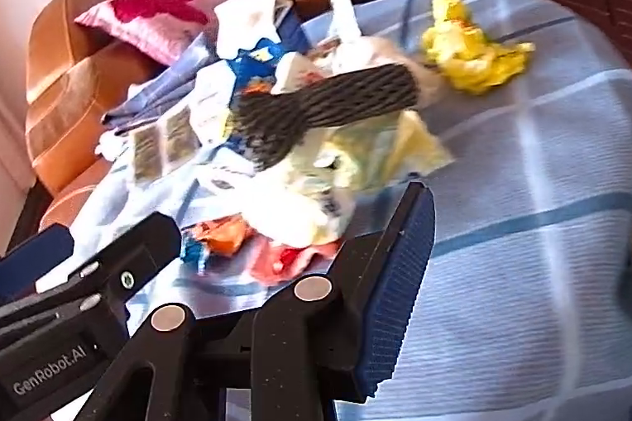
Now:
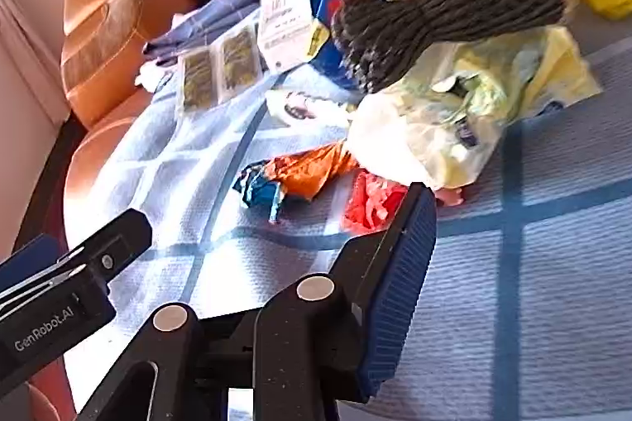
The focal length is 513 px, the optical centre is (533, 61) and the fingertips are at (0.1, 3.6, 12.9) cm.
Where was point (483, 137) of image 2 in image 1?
[343, 205]
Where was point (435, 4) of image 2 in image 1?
[307, 98]
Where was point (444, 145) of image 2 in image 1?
[312, 213]
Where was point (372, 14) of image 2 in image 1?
[259, 108]
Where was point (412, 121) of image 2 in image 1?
[292, 193]
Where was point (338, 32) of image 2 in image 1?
[234, 124]
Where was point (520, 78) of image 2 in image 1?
[379, 154]
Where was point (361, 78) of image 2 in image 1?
[253, 160]
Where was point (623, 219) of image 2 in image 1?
[447, 269]
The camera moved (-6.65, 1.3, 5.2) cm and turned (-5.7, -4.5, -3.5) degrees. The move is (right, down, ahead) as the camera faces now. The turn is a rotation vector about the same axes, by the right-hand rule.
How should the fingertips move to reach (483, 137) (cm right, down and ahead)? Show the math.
Same point in image 1: (343, 205)
Lens distortion: too large to triangulate
Depth by eye ≈ 22.2 cm
Right of the camera = (x − centre x) × depth / focal length = (483 − 533) × 22.2 / 513 = -2.2 cm
Down from the camera = (y − centre y) × depth / focal length = (137 − 61) × 22.2 / 513 = 3.3 cm
Offset = (right, down, depth) − fingertips = (-2.2, 3.3, 22.2) − (0.1, 3.6, 12.9) = (-2.3, -0.3, 9.3) cm
Would closing now pinch that exact spot? no
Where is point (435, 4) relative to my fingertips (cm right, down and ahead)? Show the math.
Same point in image 1: (307, 98)
Lens distortion: too large to triangulate
Depth by eye ≈ 24.7 cm
Right of the camera = (x − centre x) × depth / focal length = (435 − 533) × 24.7 / 513 = -4.7 cm
Down from the camera = (y − centre y) × depth / focal length = (4 − 61) × 24.7 / 513 = -2.7 cm
Offset = (right, down, depth) − fingertips = (-4.7, -2.7, 24.7) − (0.1, 3.6, 12.9) = (-4.8, -6.3, 11.8) cm
Would closing now pinch that exact spot? no
